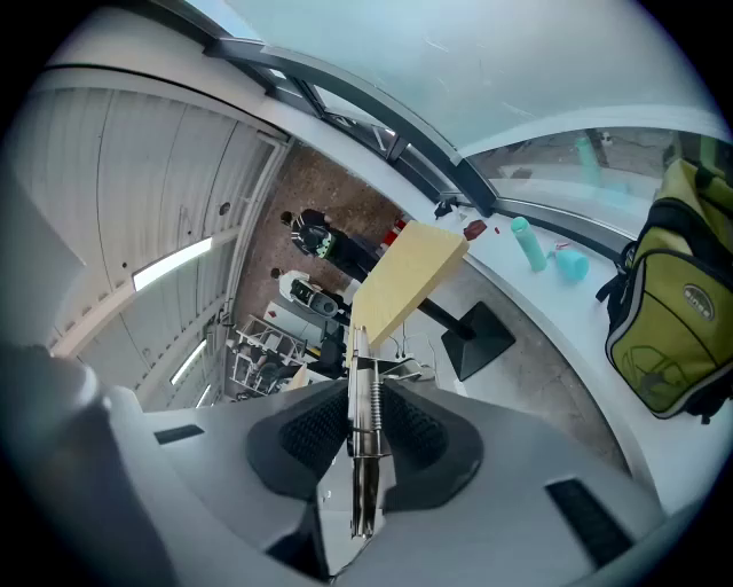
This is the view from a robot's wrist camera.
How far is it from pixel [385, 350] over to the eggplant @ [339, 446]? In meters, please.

This image doesn't seem to have an eggplant in it.

Do you see a wooden table anywhere?

yes

